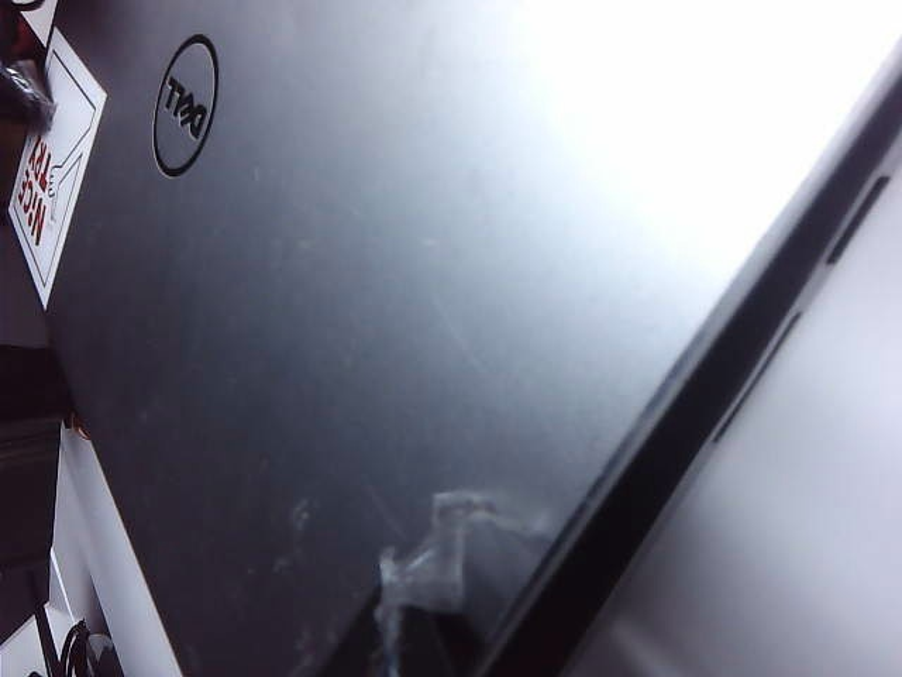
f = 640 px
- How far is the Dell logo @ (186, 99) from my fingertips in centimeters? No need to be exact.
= 17
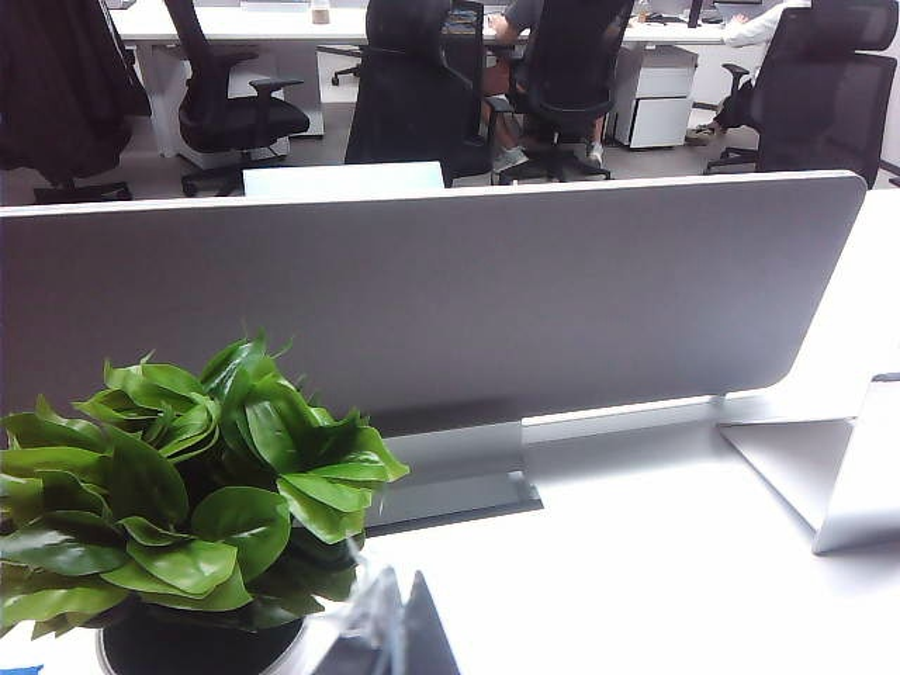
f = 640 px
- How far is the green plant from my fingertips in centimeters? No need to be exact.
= 31
